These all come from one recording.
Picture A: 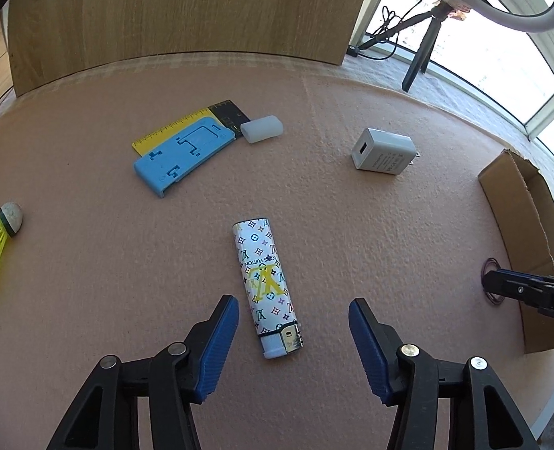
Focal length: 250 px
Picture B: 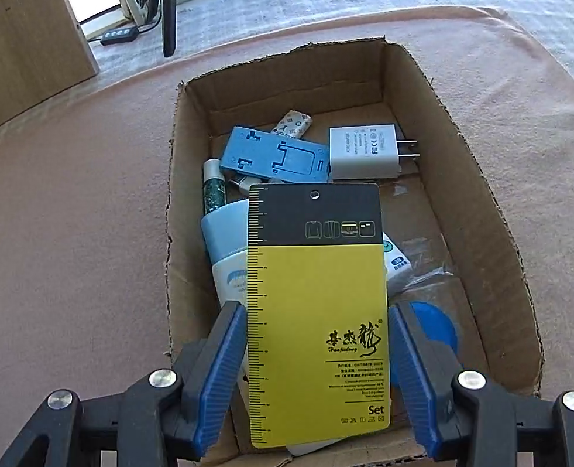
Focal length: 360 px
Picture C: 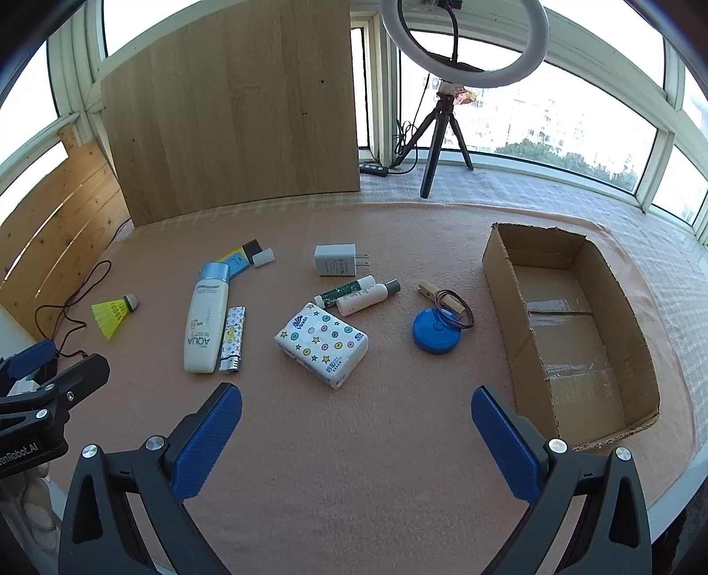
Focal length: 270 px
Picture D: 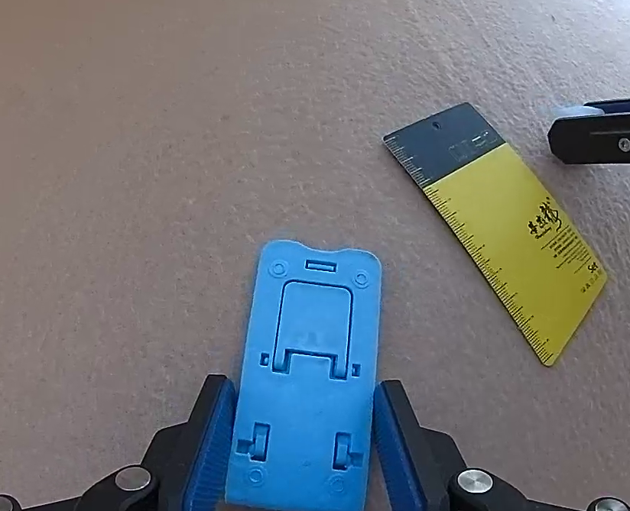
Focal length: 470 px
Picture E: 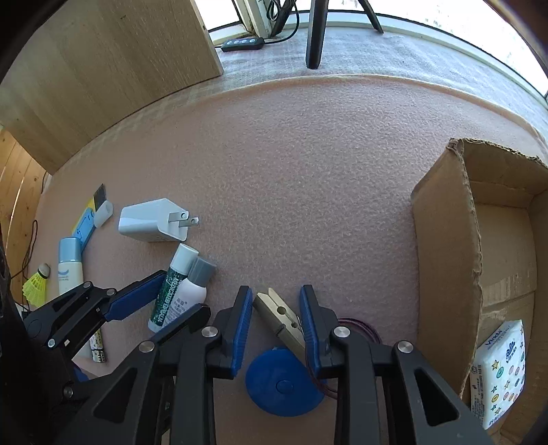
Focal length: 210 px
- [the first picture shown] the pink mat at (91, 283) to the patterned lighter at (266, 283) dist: 11.4 centimetres
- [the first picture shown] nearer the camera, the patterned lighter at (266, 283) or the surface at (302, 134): the patterned lighter at (266, 283)
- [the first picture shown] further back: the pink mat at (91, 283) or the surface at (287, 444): the pink mat at (91, 283)
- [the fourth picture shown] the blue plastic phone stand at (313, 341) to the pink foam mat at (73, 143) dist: 10.9 centimetres
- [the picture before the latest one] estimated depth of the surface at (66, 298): 12.9 centimetres
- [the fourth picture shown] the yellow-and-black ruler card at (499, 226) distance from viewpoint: 16.0 centimetres
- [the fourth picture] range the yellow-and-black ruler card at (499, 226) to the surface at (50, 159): 16.2 centimetres
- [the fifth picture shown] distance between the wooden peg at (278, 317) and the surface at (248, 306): 2.0 centimetres
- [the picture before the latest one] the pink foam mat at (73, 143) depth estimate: 14.9 centimetres
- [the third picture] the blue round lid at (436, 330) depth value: 26.2 centimetres
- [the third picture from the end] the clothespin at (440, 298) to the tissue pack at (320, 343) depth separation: 3.9 centimetres
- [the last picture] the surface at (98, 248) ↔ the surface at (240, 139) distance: 19.6 centimetres
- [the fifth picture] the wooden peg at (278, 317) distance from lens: 11.2 centimetres
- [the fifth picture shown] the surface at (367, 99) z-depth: 15.0 centimetres
